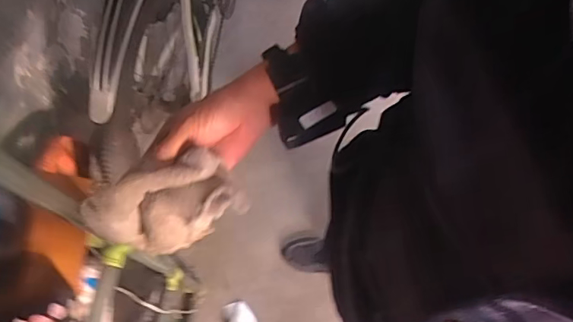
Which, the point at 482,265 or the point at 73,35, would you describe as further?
the point at 73,35

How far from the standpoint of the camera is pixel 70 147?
3.663 ft

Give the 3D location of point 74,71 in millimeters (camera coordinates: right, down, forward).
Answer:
(-594, -250, 1377)

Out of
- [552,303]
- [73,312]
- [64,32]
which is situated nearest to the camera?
[552,303]

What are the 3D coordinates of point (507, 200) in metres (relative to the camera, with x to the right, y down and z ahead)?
(0.117, 0.021, 0.261)

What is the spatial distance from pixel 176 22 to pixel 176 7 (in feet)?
0.138

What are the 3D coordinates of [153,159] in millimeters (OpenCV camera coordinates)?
(-130, -1, 482)

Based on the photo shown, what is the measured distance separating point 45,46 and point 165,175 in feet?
3.155

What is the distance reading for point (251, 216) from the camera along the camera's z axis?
4.750 feet

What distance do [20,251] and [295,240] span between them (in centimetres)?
88.3

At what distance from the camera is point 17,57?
1.123 meters

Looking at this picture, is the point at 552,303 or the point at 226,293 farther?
the point at 226,293

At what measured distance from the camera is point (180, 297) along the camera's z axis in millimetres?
1367

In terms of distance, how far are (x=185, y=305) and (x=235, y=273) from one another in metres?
0.163

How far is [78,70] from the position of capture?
1393 mm

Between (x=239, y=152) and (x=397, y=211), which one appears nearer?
(x=397, y=211)

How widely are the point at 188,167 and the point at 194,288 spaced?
0.996 metres

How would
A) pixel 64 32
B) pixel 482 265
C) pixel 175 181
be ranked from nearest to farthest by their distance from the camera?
1. pixel 482 265
2. pixel 175 181
3. pixel 64 32

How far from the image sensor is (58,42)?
1295mm

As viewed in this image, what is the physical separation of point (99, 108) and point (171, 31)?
39.5 cm

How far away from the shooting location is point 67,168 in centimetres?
110.6

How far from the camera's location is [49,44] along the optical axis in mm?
1252

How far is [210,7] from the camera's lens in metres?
1.348
